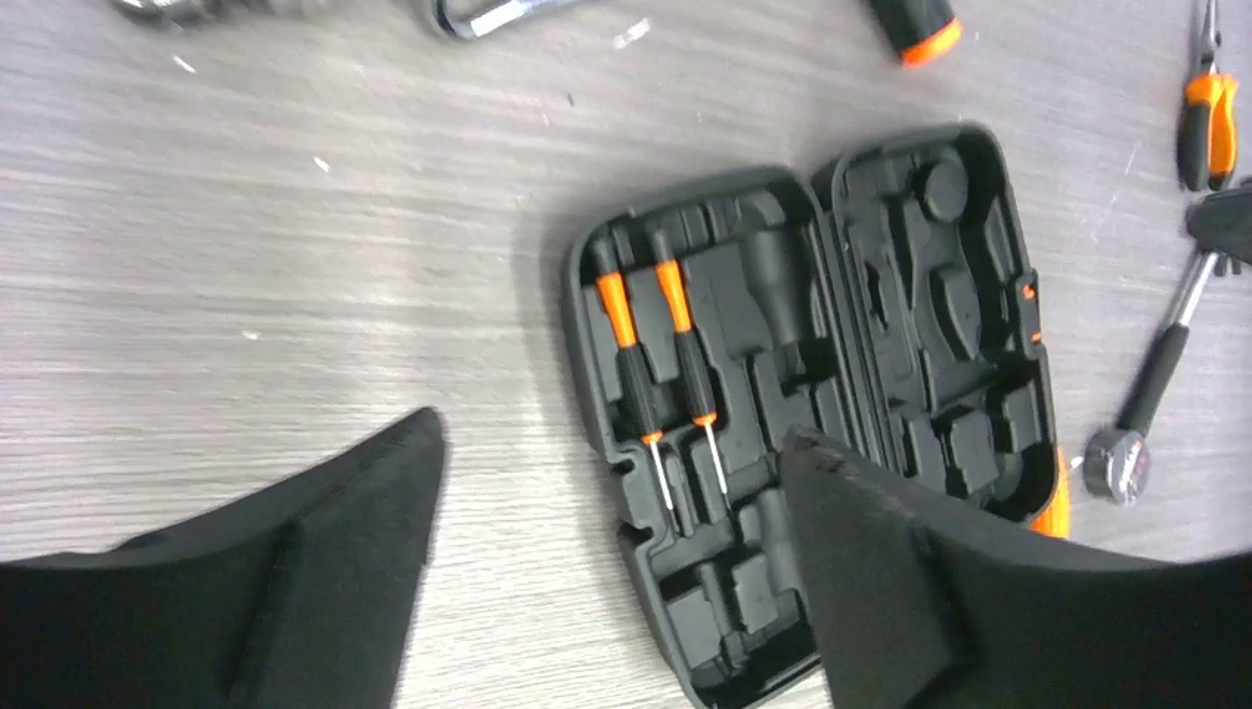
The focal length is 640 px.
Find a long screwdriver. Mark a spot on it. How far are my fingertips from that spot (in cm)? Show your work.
Where the fingertips would meet: at (612, 434), depth ≈ 14.9 cm
Long screwdriver: at (632, 361), depth ≈ 28.7 cm
Forward = object depth − fingertip depth = 28.7 − 14.9 = 13.8 cm
Right of the fingertips ≈ 0.6 cm
Down from the fingertips ≈ -1.6 cm
Straight-line distance = √(forward² + right² + down²) = √(13.8² + 0.6² + (-1.6)²) = 13.9 cm
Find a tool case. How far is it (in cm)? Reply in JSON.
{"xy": [862, 279], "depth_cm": 34.9}
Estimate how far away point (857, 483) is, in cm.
10.3
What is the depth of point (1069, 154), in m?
0.466
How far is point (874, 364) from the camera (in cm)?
35.1
